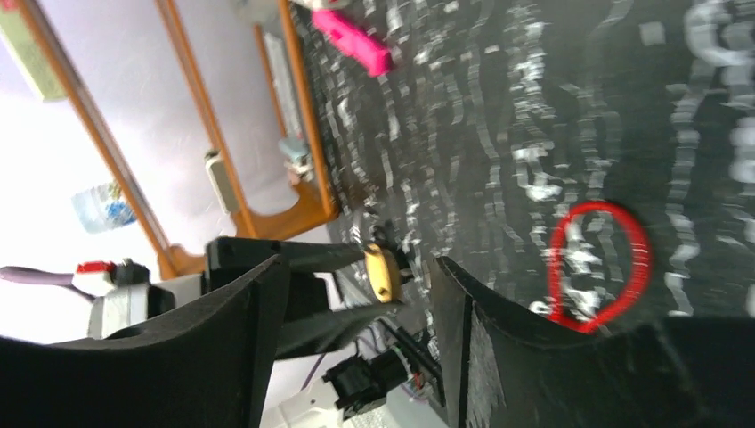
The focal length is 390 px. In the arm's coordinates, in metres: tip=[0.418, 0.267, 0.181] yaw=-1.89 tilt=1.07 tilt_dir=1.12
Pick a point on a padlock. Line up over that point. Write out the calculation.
Padlock: pixel (383, 272)
Spot straight below the gripper: (623, 149)
Gap right in the image ≈ -0.052 m
Gap up in the image ≈ -0.087 m
Image right, in the arm's axes = (cos(yaw), sin(yaw)) = (cos(-1.89), sin(-1.89)) = (-0.314, -0.949)
Image up, in the arm's axes = (-sin(yaw), cos(yaw)) = (0.949, -0.314)
Move = gap right · image right + gap up · image up = -0.052 · (-0.314, -0.949) + (-0.087) · (0.949, -0.314) = (-0.066, 0.077) m
Target = tip + move = (0.418, 0.267) + (-0.066, 0.077) = (0.352, 0.344) m
Length of the move = √((-0.066)² + 0.077²) = 0.101 m
Lined up before the move (within 0.02 m)? 0.101 ≥ 0.02, so no
